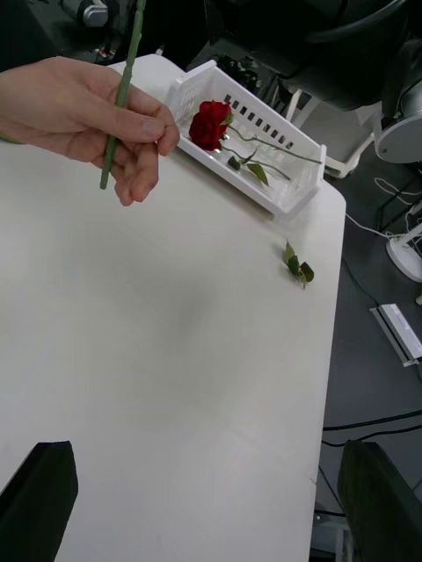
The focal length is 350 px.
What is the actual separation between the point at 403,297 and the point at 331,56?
278.8cm

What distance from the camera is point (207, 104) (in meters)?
0.769

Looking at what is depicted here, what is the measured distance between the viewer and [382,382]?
1.924 metres

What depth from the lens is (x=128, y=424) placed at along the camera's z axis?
0.380 m

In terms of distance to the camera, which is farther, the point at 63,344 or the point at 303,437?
the point at 303,437

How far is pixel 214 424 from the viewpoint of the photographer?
43.0 cm

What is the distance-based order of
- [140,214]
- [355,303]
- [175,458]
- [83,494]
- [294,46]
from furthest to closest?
[355,303], [140,214], [175,458], [83,494], [294,46]

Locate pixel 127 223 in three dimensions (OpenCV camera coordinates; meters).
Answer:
(-0.131, -0.093, 0.556)

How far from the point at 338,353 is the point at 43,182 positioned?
1.754 m

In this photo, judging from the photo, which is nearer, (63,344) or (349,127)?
(63,344)

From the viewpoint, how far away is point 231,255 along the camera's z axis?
640mm

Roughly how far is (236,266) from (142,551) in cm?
43.1

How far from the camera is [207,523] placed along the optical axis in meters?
0.361

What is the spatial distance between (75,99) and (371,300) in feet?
8.060

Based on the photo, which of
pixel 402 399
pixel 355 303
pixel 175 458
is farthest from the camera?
pixel 355 303

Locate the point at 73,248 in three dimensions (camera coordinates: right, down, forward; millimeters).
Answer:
(-188, -46, 478)

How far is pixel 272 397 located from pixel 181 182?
1.454ft

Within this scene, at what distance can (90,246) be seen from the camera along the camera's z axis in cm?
49.4

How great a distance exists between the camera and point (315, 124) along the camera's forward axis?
6.870ft

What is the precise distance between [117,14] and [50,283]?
261.6 centimetres

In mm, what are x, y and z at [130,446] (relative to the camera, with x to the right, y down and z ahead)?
(-84, 178, 368)

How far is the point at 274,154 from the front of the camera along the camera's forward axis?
3.044 ft

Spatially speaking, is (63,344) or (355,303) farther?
(355,303)
